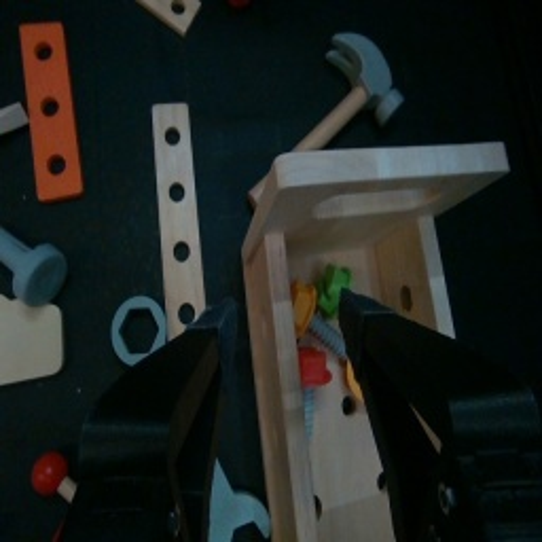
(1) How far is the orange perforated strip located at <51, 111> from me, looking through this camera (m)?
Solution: about 0.252 m
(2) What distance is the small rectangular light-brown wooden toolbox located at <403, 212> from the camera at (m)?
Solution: about 0.208 m
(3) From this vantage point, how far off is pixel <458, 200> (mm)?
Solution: about 202 mm
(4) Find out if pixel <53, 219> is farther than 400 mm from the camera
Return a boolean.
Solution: false
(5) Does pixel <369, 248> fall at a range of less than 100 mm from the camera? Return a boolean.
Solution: false
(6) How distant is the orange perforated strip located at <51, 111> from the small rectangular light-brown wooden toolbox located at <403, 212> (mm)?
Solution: about 263 mm
